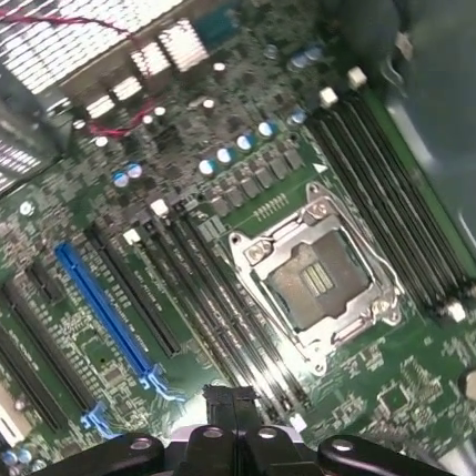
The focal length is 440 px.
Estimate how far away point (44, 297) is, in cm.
24.9
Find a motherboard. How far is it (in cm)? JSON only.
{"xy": [261, 241], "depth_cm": 25.9}
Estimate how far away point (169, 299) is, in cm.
26.1
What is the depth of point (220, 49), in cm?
25.5
